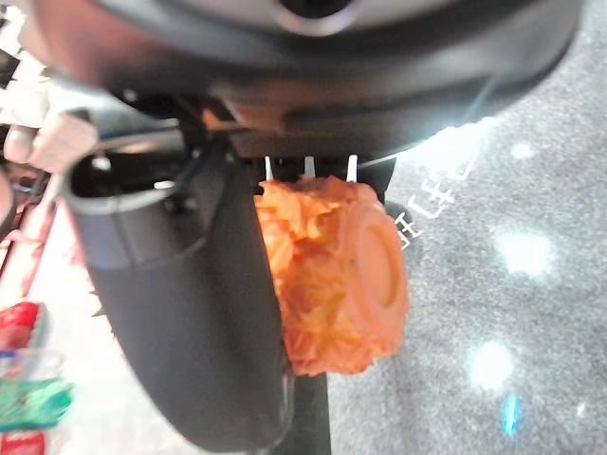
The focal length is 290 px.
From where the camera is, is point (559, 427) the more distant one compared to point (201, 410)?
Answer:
Yes.
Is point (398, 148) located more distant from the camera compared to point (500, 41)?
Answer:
Yes.
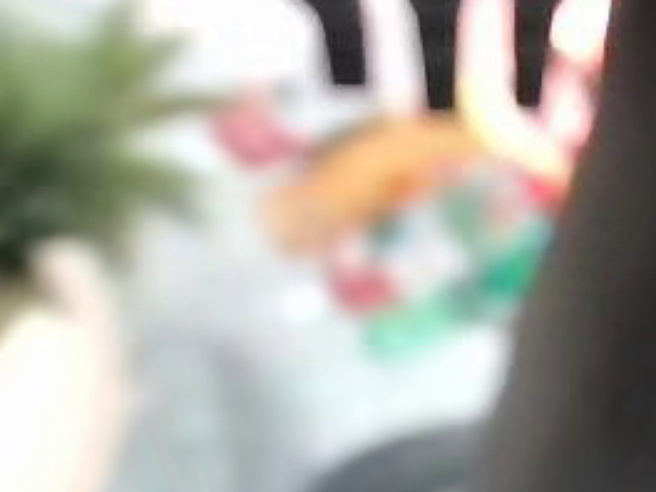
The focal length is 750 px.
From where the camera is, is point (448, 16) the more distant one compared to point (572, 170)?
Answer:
Yes.
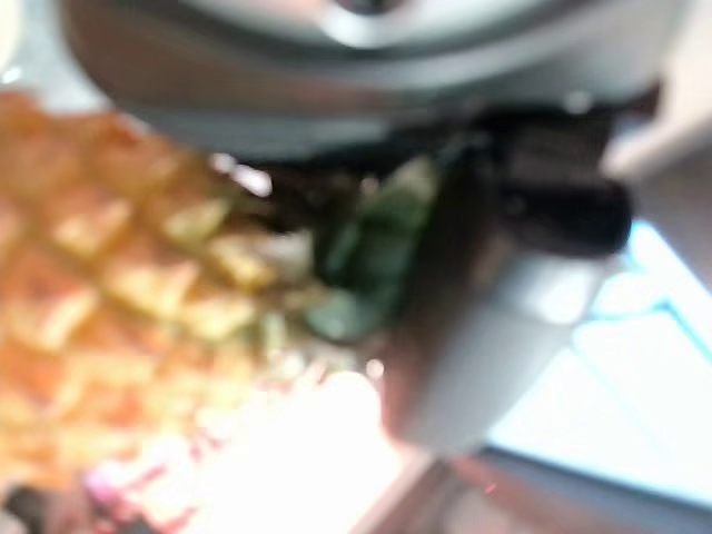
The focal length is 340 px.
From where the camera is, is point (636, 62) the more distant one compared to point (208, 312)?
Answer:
No.
